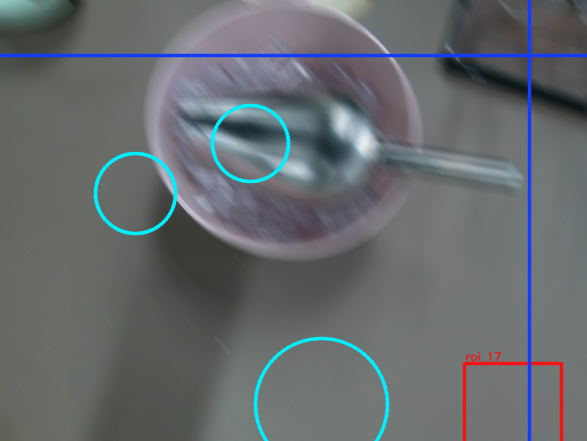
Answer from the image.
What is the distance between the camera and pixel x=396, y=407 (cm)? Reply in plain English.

37.6 cm.

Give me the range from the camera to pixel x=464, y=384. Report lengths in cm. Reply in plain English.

Maybe 38.5 cm.

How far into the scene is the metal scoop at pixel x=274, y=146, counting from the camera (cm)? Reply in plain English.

30.3 cm from the camera.

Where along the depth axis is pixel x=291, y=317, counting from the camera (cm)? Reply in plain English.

About 38.2 cm from the camera.

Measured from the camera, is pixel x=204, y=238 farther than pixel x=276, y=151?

Yes

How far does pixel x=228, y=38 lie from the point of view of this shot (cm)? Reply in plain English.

It's about 33.9 cm away.

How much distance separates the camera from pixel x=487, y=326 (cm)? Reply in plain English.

Maybe 39.6 cm.

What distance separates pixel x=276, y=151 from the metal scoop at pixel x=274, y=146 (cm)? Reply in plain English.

It comes to 0.3 cm.

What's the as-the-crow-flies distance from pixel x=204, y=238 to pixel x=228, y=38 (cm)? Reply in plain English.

Looks like 17.2 cm.

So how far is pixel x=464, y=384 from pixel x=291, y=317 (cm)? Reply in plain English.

They're about 16.9 cm apart.

